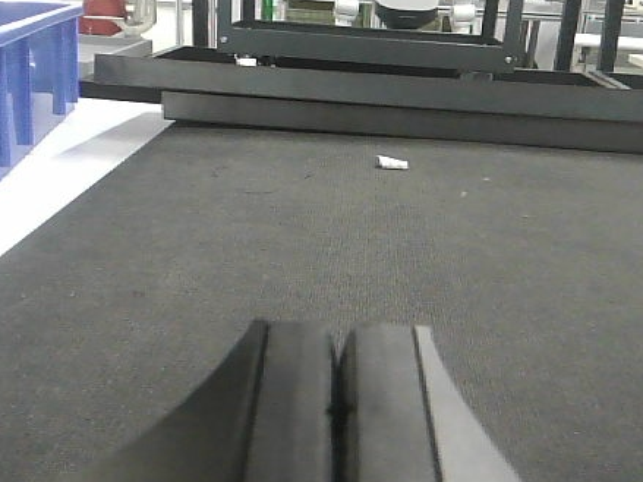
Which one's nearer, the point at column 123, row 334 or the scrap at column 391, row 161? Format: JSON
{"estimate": "point at column 123, row 334"}
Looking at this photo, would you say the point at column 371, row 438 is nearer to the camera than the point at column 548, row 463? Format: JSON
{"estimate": true}
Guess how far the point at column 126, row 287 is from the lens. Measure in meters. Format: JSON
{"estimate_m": 0.496}
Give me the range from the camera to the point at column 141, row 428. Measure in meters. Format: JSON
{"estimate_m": 0.353}
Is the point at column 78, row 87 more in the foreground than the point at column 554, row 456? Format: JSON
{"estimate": false}
